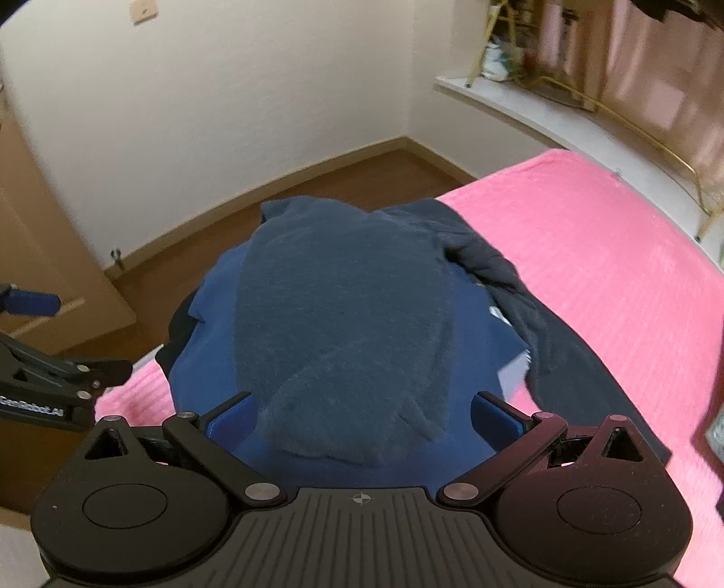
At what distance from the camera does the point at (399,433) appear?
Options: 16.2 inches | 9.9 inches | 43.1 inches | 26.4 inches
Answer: 9.9 inches
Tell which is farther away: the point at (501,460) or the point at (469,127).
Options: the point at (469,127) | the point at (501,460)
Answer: the point at (469,127)
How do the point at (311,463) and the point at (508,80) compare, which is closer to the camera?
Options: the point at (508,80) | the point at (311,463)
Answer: the point at (311,463)
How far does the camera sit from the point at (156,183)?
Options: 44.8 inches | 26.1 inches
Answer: 44.8 inches
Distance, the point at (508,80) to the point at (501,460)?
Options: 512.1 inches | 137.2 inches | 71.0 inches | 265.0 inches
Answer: 71.0 inches
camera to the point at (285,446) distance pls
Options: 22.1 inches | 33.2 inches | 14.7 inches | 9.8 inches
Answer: 9.8 inches
